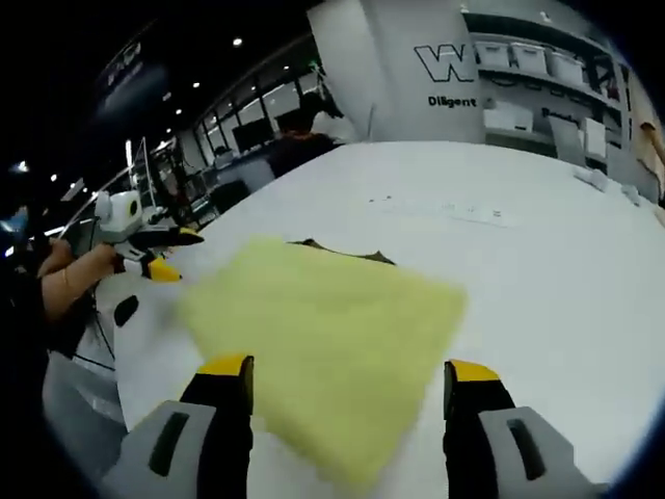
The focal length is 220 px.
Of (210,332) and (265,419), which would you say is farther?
(210,332)

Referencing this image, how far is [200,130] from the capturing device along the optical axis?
4227 millimetres

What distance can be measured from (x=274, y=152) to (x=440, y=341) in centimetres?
217.7

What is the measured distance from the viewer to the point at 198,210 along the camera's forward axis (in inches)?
131.93

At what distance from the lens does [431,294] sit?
0.680 ft

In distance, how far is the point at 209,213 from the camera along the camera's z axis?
3.447m

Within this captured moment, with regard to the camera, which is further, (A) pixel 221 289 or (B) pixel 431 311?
(A) pixel 221 289

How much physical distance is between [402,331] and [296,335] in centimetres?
10.2

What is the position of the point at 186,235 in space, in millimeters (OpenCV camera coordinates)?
(-269, -42, 302)

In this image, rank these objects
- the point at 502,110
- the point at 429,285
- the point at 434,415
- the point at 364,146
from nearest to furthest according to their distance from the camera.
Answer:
the point at 434,415 < the point at 429,285 < the point at 364,146 < the point at 502,110

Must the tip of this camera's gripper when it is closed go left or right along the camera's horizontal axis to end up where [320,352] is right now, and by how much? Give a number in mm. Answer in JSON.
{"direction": "left", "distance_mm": 33}

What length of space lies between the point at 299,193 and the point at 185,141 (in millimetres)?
6190

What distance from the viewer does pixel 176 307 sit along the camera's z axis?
0.293m

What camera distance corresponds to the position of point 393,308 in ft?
0.667

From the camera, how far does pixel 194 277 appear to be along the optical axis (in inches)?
13.94

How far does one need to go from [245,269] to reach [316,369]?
211mm

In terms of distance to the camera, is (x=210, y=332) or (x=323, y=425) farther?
(x=210, y=332)

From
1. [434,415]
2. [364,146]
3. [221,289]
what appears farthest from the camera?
[364,146]

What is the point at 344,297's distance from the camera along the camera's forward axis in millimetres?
231

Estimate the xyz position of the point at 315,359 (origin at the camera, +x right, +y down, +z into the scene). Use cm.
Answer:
(-2.6, 8.8, 18.1)

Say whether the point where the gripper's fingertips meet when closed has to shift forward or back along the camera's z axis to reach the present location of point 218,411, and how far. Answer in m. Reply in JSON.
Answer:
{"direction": "back", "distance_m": 0.073}

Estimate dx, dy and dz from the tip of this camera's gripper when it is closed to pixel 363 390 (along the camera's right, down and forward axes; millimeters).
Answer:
(3, 46, 22)

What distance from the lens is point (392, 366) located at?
15.9cm

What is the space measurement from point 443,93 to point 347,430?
265.3cm

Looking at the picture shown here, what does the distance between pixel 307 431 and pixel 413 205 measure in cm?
35.7

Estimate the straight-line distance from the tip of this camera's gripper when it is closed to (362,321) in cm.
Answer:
7.3

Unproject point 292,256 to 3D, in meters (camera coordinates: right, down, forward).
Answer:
(-0.076, -0.006, 0.316)
